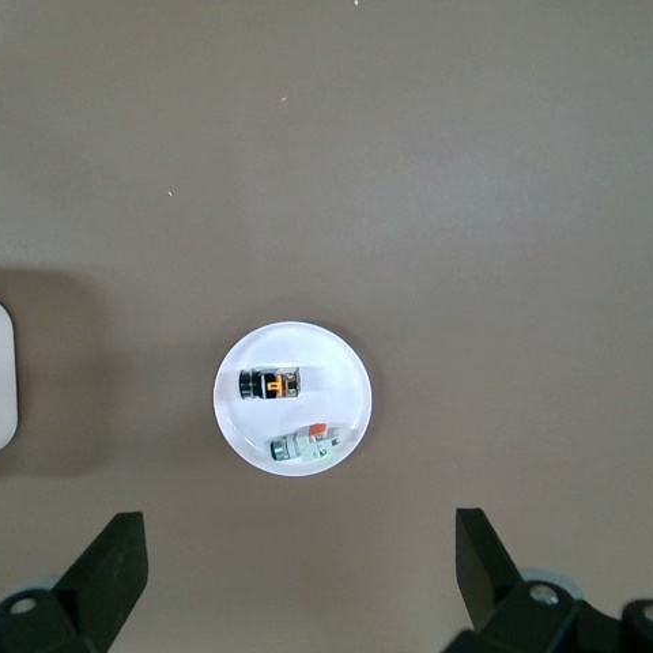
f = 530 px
left/right shift for the white plate at <346, 366> = right: 2.8 centimetres
the white plate at <346, 366> ahead of fingertips along the gripper's axis = 44.7 centimetres
measured fingertip distance to the orange switch at <271, 384> = 42.3 centimetres
